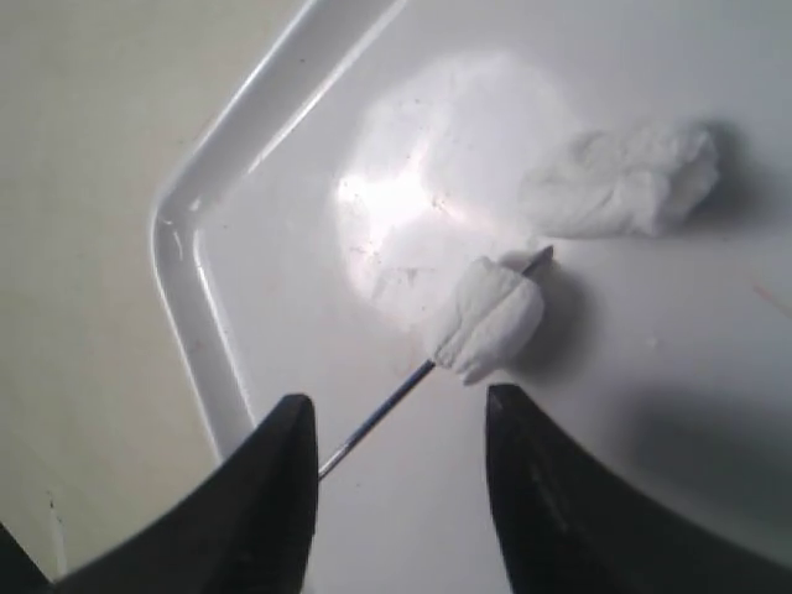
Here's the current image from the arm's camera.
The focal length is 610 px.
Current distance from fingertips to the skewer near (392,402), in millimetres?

That's about 54 mm.

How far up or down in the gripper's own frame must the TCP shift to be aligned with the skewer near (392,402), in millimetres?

The gripper should go 22 mm down.

